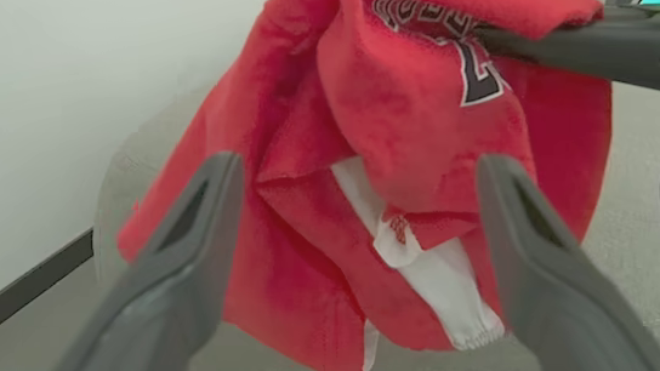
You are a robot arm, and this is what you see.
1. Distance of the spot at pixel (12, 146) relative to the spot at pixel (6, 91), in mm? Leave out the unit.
69
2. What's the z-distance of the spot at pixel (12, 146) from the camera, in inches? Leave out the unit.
29.4
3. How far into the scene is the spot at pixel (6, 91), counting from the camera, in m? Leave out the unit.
0.719
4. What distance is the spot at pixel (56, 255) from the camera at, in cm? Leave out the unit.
85.4
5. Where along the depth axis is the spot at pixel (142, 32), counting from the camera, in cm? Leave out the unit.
85.9
